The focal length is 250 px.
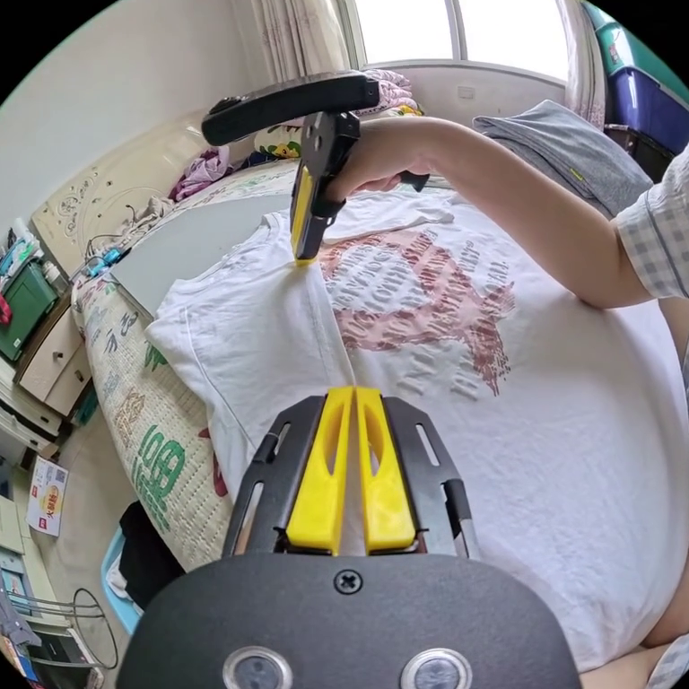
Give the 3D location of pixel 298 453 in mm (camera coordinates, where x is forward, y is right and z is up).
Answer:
(81, -16, -37)

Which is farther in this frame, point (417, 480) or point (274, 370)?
point (274, 370)

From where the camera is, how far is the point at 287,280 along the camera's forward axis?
342mm

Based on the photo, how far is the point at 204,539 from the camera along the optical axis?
158 mm

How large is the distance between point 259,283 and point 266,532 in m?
0.35

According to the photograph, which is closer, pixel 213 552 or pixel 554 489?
pixel 554 489

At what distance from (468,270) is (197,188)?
75.56 inches

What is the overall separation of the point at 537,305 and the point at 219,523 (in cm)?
38.6

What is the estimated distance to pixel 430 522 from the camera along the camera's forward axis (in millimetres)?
55

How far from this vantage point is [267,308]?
12.25 inches

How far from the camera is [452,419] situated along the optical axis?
174mm

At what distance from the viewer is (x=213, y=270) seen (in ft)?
1.42

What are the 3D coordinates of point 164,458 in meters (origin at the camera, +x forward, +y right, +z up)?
(0.217, -0.202, -0.117)

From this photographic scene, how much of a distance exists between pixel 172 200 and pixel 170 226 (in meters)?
0.66

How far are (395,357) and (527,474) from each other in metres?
0.14

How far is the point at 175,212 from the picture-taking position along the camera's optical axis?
3.886ft

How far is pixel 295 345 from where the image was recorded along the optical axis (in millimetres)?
257

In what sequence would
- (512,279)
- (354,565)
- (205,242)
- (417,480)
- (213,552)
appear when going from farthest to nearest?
1. (205,242)
2. (512,279)
3. (213,552)
4. (417,480)
5. (354,565)

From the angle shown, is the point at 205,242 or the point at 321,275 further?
the point at 205,242

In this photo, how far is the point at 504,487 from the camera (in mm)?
132

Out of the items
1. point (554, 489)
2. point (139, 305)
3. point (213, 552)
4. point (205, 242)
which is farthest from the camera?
point (205, 242)

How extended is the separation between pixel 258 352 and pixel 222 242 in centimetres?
40.8

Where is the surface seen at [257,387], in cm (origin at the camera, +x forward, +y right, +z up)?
(23.4, -8.5, -4.0)
